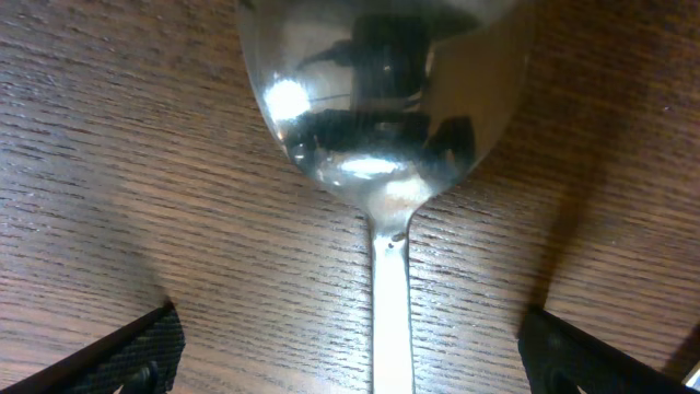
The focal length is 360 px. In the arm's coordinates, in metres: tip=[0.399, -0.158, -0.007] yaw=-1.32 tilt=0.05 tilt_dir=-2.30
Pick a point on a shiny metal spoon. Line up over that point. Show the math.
Shiny metal spoon: at (387, 76)
Going straight down, the gripper lands at: (346, 321)
Gap right in the image ~ 0.006 m
Gap up in the image ~ 0.065 m
Image right, in the arm's axes = (cos(yaw), sin(yaw)) = (cos(-1.32), sin(-1.32)) = (0.248, -0.969)
Image up, in the arm's axes = (-sin(yaw), cos(yaw)) = (0.969, 0.248)
Move = gap right * image right + gap up * image up = 0.006 * (0.248, -0.969) + 0.065 * (0.969, 0.248) = (0.064, 0.010) m
Goal = tip + move = (0.399, -0.158) + (0.064, 0.010) = (0.463, -0.148) m
Length of the move = sqrt(0.064**2 + 0.010**2) = 0.065 m
Already lined up (within 0.02 m)? 0.065 >= 0.02, so no
